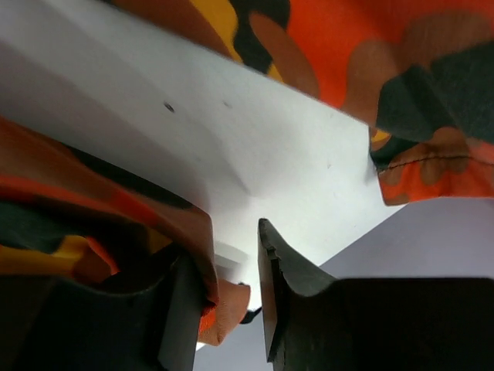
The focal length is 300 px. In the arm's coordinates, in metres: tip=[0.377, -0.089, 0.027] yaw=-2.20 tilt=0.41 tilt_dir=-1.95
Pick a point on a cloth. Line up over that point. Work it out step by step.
Cloth: at (402, 65)
Going straight down, the gripper lands at: (225, 205)
Offset right in the image ≈ 0.070 m
Offset up in the image ≈ 0.070 m
Image right, in the arm's axes = (cos(yaw), sin(yaw)) = (cos(-2.20), sin(-2.20)) = (-0.589, -0.808)
Image up, in the arm's axes = (-sin(yaw), cos(yaw)) = (0.808, -0.589)
Move = offset right × image right + offset up × image up = 0.070 × (-0.589, -0.808) + 0.070 × (0.808, -0.589) = (0.015, -0.098) m
Target = tip + move = (0.377, -0.089) + (0.015, -0.098) = (0.392, -0.187) m
Distance to move = √(0.015² + (-0.098)²) = 0.099 m
Already lined up (within 0.02 m)? 0.099 ≥ 0.02, so no
